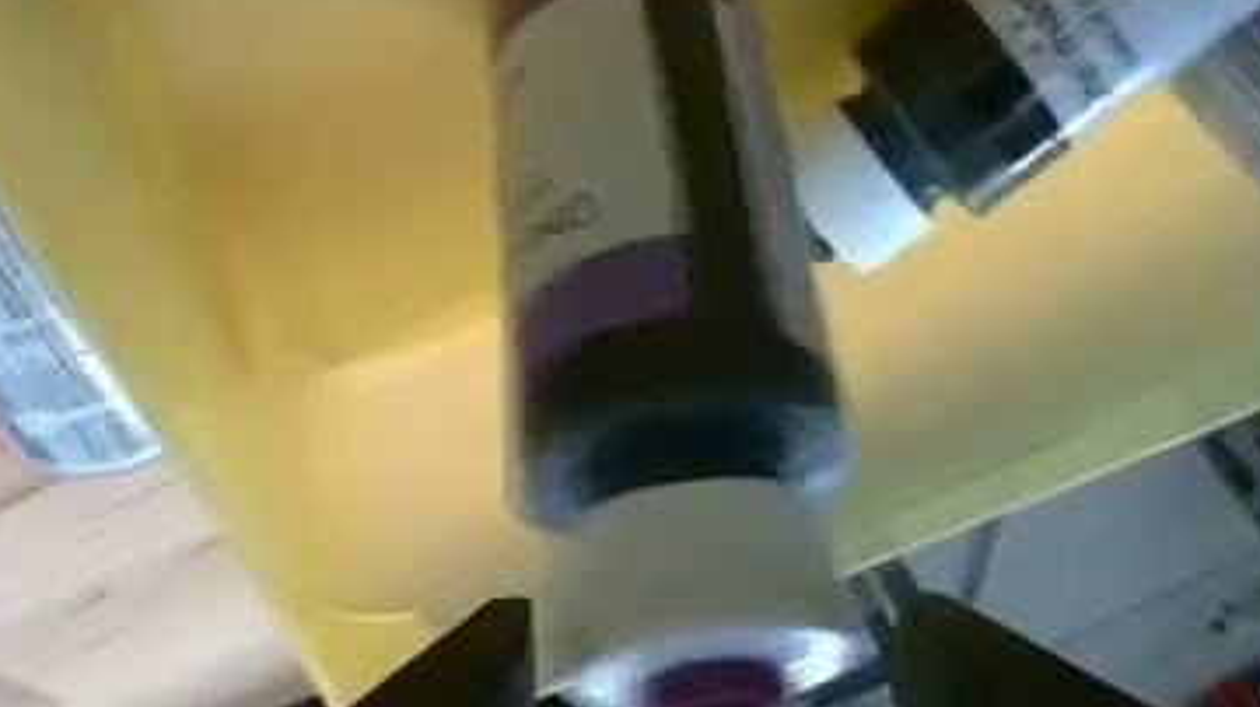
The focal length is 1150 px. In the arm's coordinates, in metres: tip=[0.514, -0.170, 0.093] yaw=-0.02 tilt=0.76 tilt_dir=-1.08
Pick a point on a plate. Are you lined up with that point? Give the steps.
Plate: at (222, 124)
Going straight down, the gripper lands at: (408, 64)
Gap right in the image ≈ -0.026 m
Gap up in the image ≈ -0.001 m
Image right, in the arm's axes = (cos(yaw), sin(yaw)) = (cos(-0.02), sin(-0.02)) = (1.000, -0.020)
Image up, in the arm's axes = (-sin(yaw), cos(yaw)) = (0.020, 1.000)
Move = gap right * image right + gap up * image up = -0.026 * (1.000, -0.020) + (-0.001) * (0.020, 1.000) = (-0.026, 0.000) m
New position = tip + move = (0.514, -0.170) + (-0.026, 0.000) = (0.488, -0.170) m
Distance to move = sqrt((-0.026)^2 + 0.000^2) = 0.026 m
Lined up (within 0.02 m)? 0.026 >= 0.02, so no
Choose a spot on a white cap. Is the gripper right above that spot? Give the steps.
White cap: at (701, 582)
Going straight down, the gripper lands at: (408, 64)
Gap right in the image ≈ -0.003 m
Gap up in the image ≈ 0.011 m, after correcting for the viewing angle (in raw pixels, the point is below the landing spot)
Image right, in the arm's axes = (cos(yaw), sin(yaw)) = (cos(-0.02), sin(-0.02)) = (1.000, -0.020)
Image up, in the arm's axes = (-sin(yaw), cos(yaw)) = (0.020, 1.000)
Move = gap right * image right + gap up * image up = -0.003 * (1.000, -0.020) + 0.011 * (0.020, 1.000) = (-0.003, 0.011) m
New position = tip + move = (0.514, -0.170) + (-0.003, 0.011) = (0.511, -0.159) m
Distance to move = sqrt((-0.003)^2 + 0.011^2) = 0.011 m
Lined up (within 0.02 m)? 0.011 < 0.02, so yes
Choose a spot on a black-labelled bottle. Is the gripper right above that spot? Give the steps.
Black-labelled bottle: at (1093, 1)
Going straight down, the gripper lands at: (408, 64)
Gap right in the image ≈ 0.089 m
Gap up in the image ≈ 0.004 m
Image right, in the arm's axes = (cos(yaw), sin(yaw)) = (cos(-0.02), sin(-0.02)) = (1.000, -0.020)
Image up, in the arm's axes = (-sin(yaw), cos(yaw)) = (0.020, 1.000)
Move = gap right * image right + gap up * image up = 0.089 * (1.000, -0.020) + 0.004 * (0.020, 1.000) = (0.089, 0.002) m
New position = tip + move = (0.514, -0.170) + (0.089, 0.002) = (0.603, -0.168) m
Distance to move = sqrt(0.089^2 + 0.002^2) = 0.089 m
Lined up (within 0.02 m)? 0.089 >= 0.02, so no
